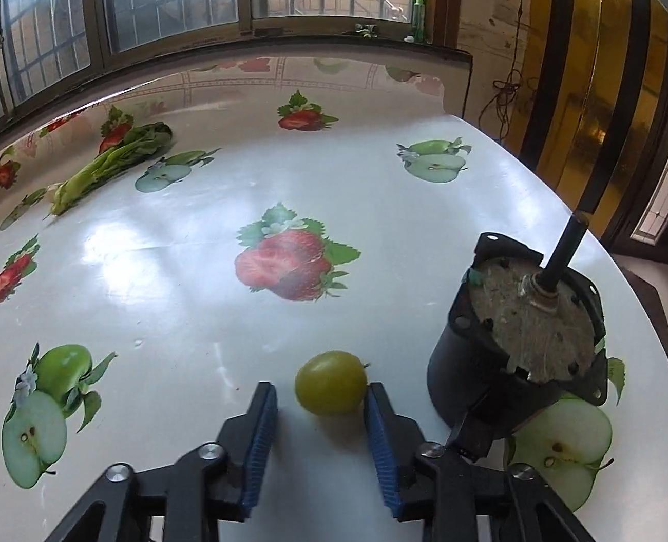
the surface at <186, 204> range from camera (millimeters) = 233
viewer distance to the surface at <207, 415> (millimeters) = 115
sensor-to-surface at <521, 197> distance (millimeters) = 207
the surface at <519, 417>/the surface at <67, 166> closer to camera = surface at <519, 417>
the surface at <216, 287> vs the surface at <395, 442> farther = surface at <216, 287>
spatial distance the surface at <519, 417> to the surface at <521, 197> (millimeters) = 178
